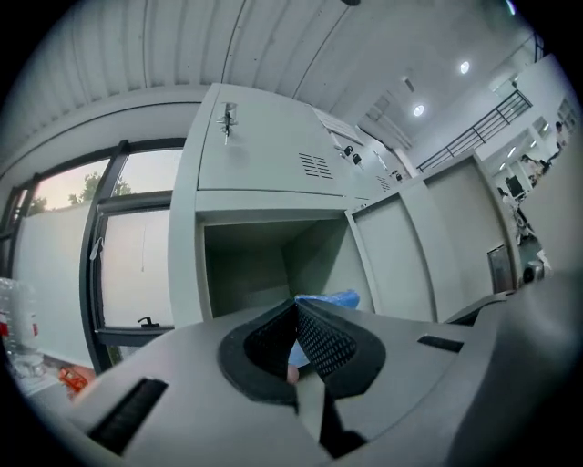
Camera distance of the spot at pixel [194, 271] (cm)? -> Somewhere near 11.8 centimetres.
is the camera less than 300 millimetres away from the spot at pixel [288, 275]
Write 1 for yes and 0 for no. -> 0
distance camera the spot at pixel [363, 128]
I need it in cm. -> It's roughly 352.5 centimetres from the lens.
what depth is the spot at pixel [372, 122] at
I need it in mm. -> 3370 millimetres or so.
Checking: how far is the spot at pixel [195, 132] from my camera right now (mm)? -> 171 millimetres from the camera.
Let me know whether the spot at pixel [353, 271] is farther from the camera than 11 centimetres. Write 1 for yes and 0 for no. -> 1
